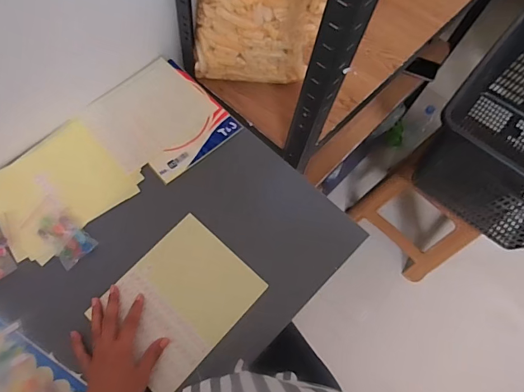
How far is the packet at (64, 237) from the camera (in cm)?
56.8
